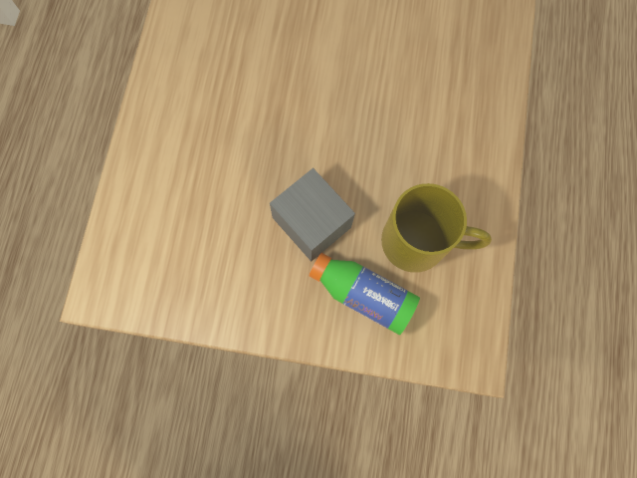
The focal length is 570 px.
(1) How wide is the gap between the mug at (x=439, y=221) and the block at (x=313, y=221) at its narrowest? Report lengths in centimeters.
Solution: Around 3.7 cm
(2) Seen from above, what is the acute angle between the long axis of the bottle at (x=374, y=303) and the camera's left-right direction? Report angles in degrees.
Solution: Around 29 deg
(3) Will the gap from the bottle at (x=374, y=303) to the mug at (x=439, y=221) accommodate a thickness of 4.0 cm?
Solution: No
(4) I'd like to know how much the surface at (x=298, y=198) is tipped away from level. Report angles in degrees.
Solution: Around 0 deg
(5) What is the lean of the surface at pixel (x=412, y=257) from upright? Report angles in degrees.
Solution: Around 0 deg
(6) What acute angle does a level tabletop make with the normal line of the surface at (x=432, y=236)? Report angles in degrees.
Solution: Around 90 deg
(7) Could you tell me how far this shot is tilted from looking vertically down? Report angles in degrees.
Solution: Around 15 deg
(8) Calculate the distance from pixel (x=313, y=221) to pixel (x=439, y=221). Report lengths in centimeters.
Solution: Around 15.4 cm
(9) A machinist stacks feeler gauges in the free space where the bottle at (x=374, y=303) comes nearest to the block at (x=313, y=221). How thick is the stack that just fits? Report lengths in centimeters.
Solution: Around 0.4 cm
